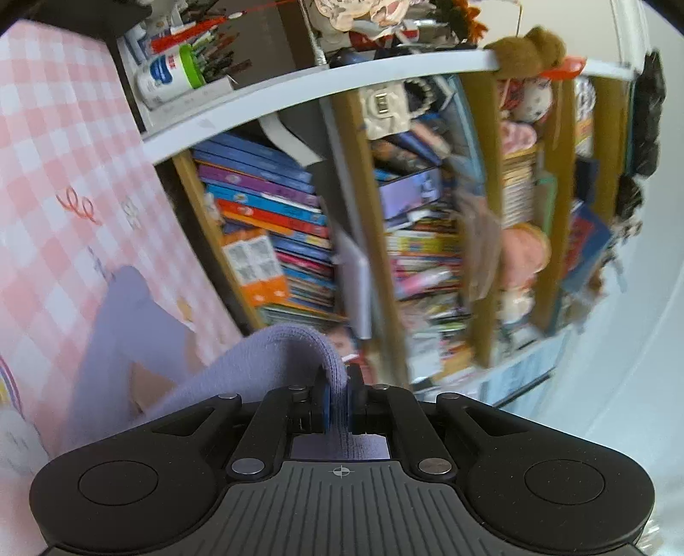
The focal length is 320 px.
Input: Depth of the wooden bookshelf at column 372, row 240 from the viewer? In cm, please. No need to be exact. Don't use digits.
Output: Sixty-five centimetres
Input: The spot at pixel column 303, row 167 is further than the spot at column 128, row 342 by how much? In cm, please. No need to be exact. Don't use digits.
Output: Thirty-four centimetres
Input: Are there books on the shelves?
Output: Yes, many books.
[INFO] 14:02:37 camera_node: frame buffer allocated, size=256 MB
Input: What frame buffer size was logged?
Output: The logged frame buffer size was 256 MB.
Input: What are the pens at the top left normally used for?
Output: Writing or drawing
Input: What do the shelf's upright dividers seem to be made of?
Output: Wood
